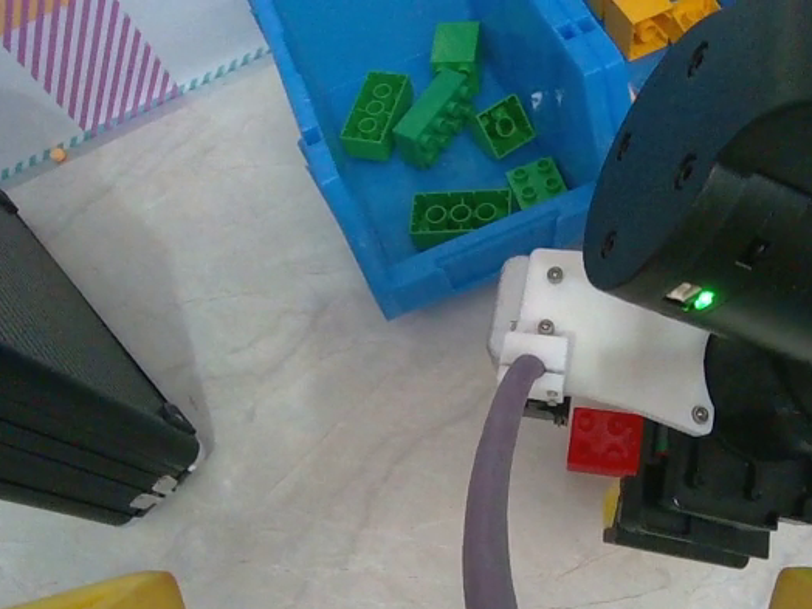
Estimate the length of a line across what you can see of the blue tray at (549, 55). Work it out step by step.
True size ≈ 16.4 cm
Edges: (309, 163), (620, 56)
Size in the image = √((620 - 309)² + (163 - 56)²) = 329 px
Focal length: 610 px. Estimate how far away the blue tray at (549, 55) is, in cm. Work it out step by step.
Distance from the camera = focal length · true size / size in the image = 610 · 16.4 / 329 = 30.4 cm
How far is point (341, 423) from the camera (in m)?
0.369
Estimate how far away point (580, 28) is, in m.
0.317
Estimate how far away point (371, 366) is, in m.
0.381
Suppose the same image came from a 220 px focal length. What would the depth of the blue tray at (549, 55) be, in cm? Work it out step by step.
Distance from the camera = focal length · true size / size in the image = 220 · 16.4 / 329 = 11.0 cm
